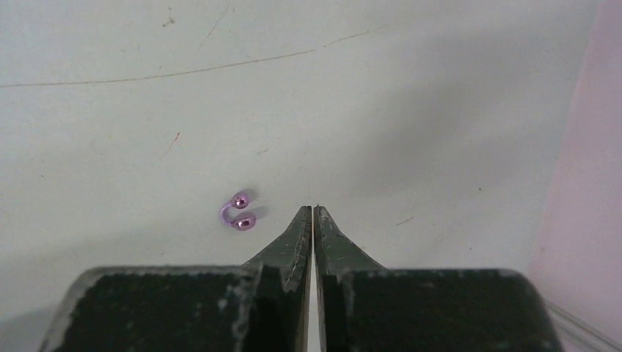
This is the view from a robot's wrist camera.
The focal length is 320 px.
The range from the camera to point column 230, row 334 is 30 millimeters.
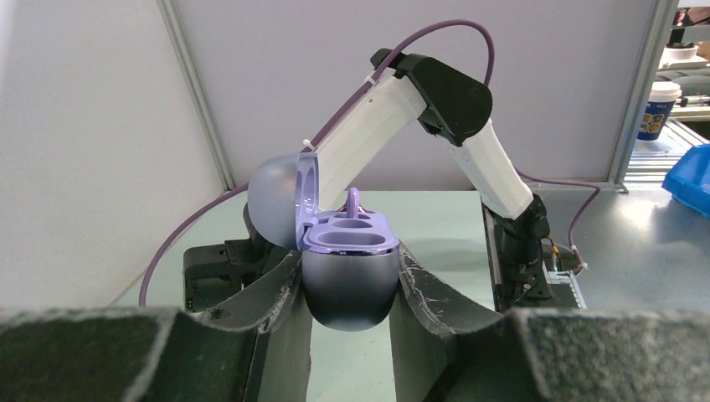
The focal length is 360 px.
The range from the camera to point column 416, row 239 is 749 millimeters.
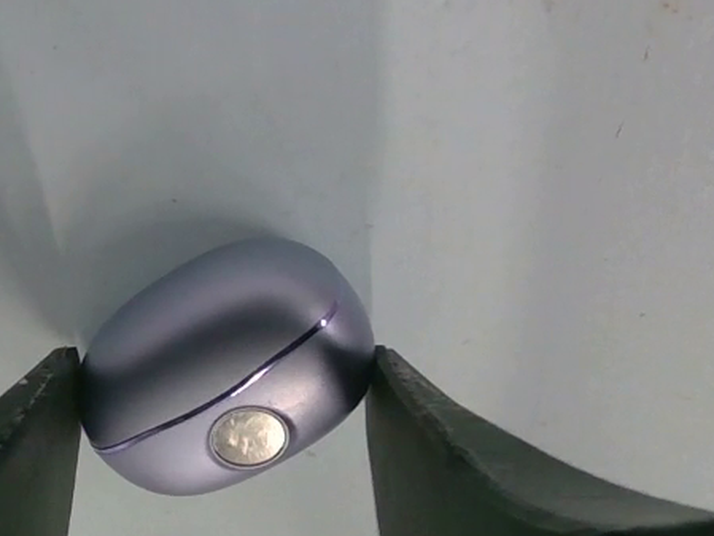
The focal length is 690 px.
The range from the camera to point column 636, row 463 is 193 millimeters.
